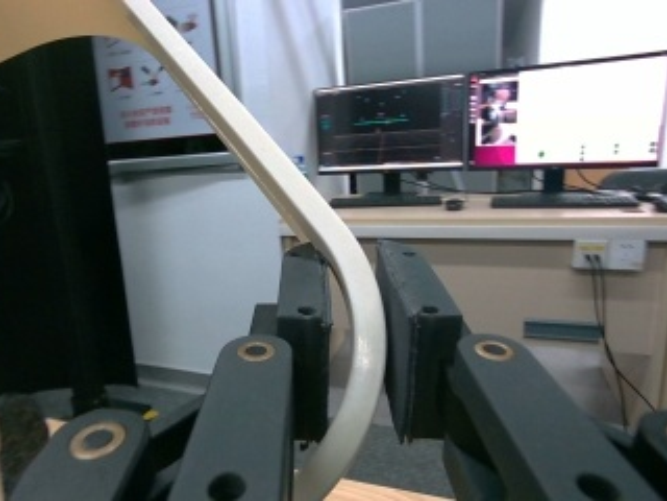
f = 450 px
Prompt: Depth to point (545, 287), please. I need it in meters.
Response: 1.371

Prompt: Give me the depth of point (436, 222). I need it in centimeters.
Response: 143.4

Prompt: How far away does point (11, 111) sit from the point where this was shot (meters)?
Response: 1.385

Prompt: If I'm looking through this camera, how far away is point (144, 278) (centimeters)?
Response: 183.3

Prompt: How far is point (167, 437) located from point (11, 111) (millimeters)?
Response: 1724

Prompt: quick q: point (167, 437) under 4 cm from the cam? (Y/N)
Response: N

